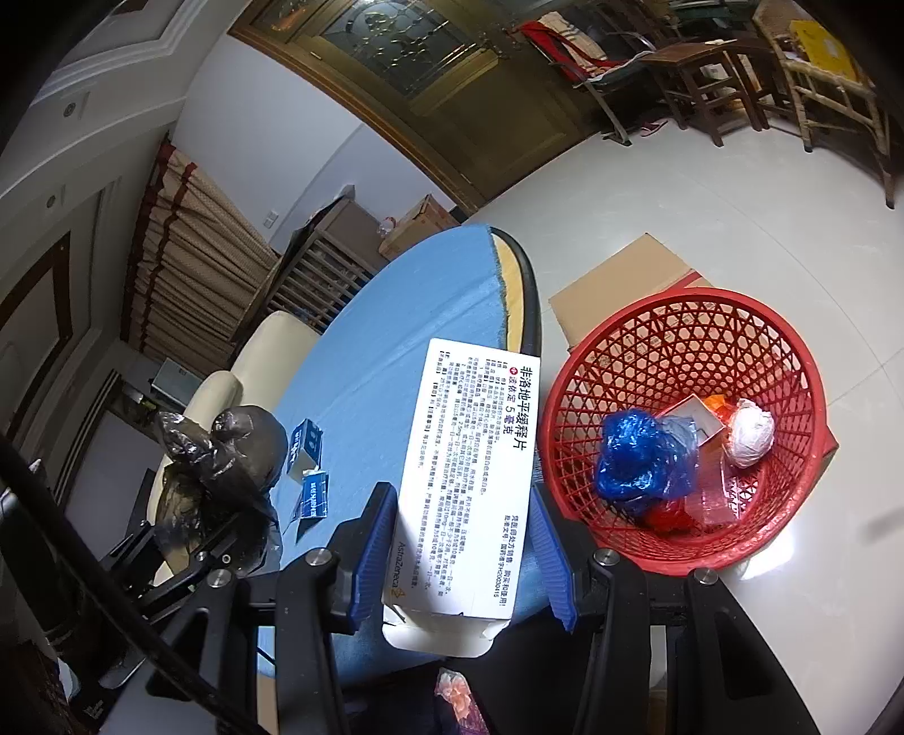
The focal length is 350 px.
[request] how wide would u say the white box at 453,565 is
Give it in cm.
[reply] 4.2
